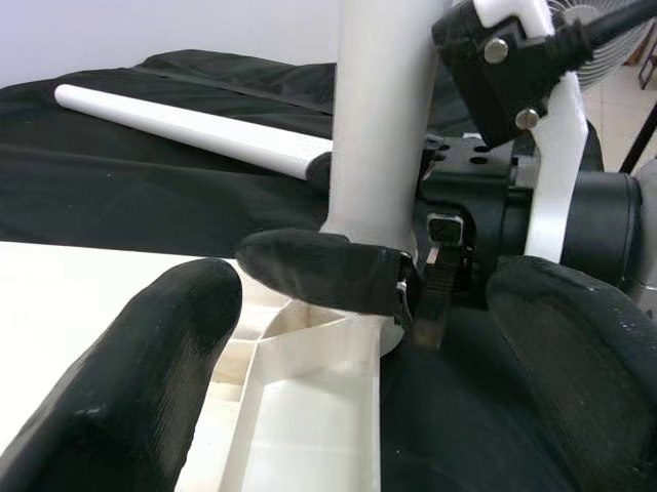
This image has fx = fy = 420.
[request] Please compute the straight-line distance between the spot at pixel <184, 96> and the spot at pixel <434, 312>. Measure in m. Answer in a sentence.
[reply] The estimated distance from the spot at pixel <434, 312> to the spot at pixel <184, 96> is 0.422 m.
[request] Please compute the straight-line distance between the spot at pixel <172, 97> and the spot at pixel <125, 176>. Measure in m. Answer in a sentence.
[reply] The estimated distance from the spot at pixel <125, 176> to the spot at pixel <172, 97> is 0.173 m.
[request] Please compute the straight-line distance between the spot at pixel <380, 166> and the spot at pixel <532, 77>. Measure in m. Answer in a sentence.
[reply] The estimated distance from the spot at pixel <532, 77> to the spot at pixel <380, 166> is 0.062 m.
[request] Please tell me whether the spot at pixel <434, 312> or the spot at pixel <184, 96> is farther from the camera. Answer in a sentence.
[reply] Of the spot at pixel <434, 312> and the spot at pixel <184, 96>, the one farther from the camera is the spot at pixel <184, 96>.
